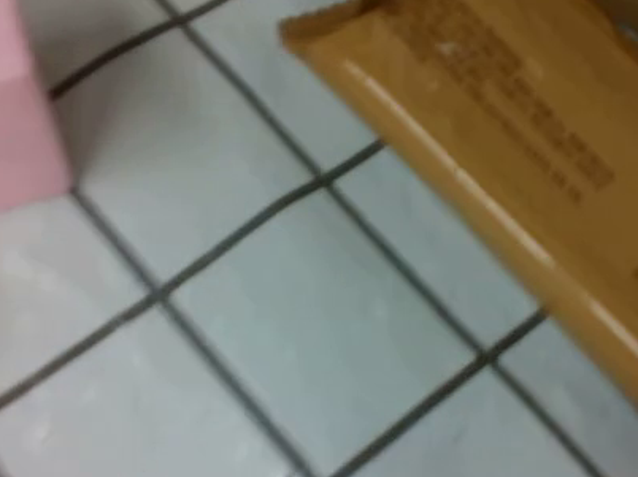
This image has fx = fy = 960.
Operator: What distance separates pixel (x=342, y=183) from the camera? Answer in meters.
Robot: 0.194 meters.
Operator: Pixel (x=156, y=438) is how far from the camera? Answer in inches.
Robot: 6.6 inches.
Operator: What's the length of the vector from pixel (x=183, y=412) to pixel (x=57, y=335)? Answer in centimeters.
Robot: 2.7 centimeters.
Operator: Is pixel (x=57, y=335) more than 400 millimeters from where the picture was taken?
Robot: Nope.
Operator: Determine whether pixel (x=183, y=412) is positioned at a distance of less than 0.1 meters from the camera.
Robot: Nope.
